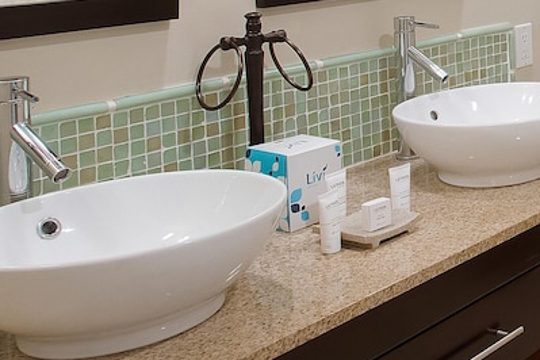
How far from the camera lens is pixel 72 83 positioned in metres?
1.63

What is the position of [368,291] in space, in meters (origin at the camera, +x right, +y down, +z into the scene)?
(0.14, 0.15, 1.42)

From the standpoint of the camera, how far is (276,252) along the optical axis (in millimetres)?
1612

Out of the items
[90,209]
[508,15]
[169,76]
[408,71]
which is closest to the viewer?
[90,209]

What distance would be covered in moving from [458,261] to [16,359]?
67cm

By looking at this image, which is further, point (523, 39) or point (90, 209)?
point (523, 39)

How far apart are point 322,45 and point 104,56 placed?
1.81 feet

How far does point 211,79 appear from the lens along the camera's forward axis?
1.85m

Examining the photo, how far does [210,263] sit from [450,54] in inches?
52.7

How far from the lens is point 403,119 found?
192 cm

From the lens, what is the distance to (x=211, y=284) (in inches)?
48.8

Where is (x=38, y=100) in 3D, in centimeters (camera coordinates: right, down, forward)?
(-34, -12, 151)

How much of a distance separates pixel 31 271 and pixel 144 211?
42 centimetres

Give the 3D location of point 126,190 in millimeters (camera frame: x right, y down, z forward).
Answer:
(-209, 15, 1502)

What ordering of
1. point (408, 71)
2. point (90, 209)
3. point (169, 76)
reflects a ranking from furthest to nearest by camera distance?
point (408, 71), point (169, 76), point (90, 209)

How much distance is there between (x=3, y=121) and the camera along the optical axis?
1424 mm

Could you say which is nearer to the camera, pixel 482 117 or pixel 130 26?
pixel 130 26

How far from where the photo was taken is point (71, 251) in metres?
1.45

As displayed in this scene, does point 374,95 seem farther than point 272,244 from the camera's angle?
Yes

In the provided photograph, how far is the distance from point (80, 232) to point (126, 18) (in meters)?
0.40

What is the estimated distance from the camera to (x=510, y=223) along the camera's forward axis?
169cm

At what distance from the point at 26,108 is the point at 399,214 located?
0.64 metres

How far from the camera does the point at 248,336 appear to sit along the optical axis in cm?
129
